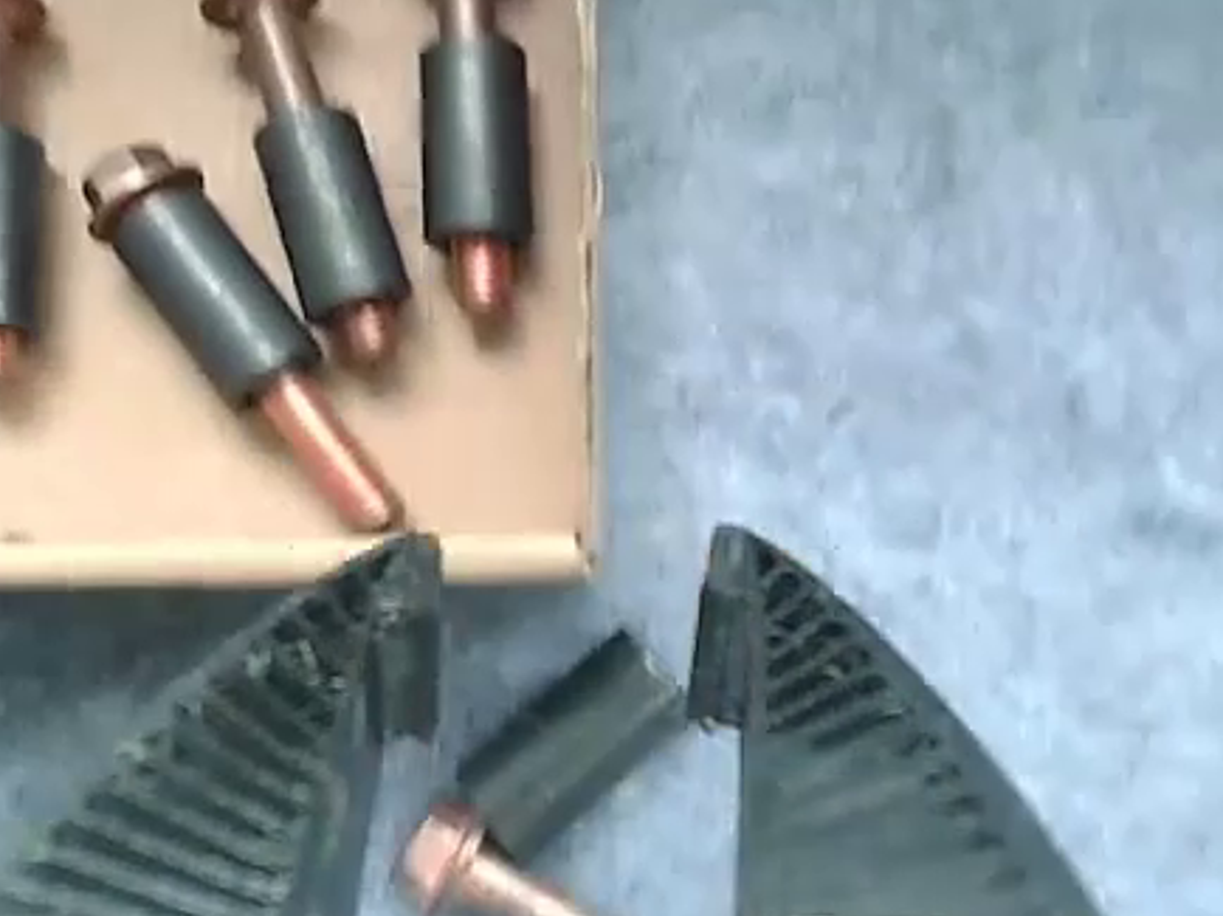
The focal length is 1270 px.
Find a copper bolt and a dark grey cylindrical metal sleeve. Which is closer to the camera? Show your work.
Copper bolt: pixel (457, 872), depth ~ 18.5 cm
Dark grey cylindrical metal sleeve: pixel (472, 77), depth ~ 20.5 cm
Depths: 18.5 < 20.5
Answer: copper bolt
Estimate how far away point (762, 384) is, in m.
0.21
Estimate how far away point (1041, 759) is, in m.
0.19
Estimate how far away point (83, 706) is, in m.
0.21
